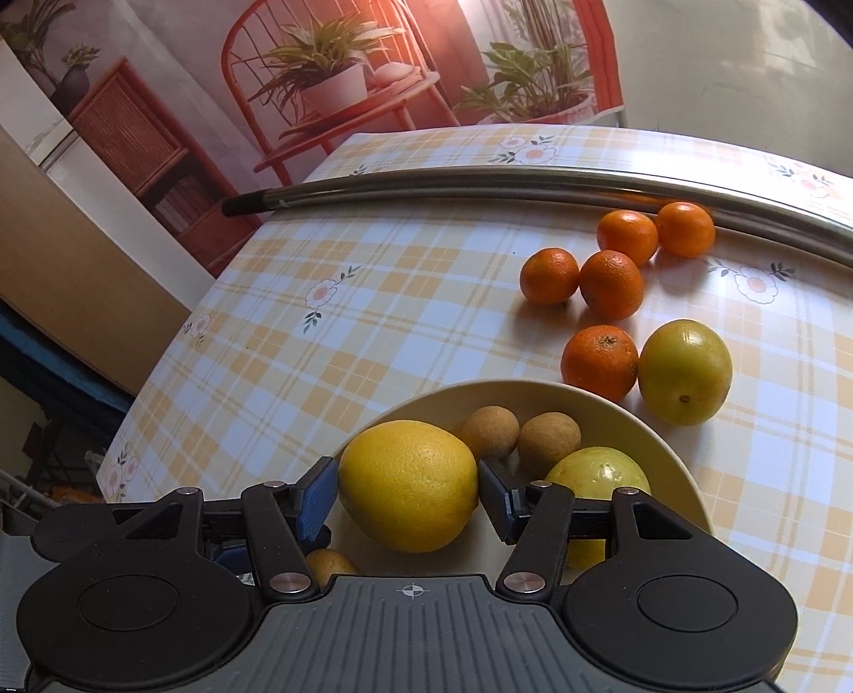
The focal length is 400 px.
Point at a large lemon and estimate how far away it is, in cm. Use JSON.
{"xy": [407, 477], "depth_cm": 12.8}
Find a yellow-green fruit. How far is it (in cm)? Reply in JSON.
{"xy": [593, 472], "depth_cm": 12.5}
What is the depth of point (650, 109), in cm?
86.9
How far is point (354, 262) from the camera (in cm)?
32.3
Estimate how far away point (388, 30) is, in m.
0.592
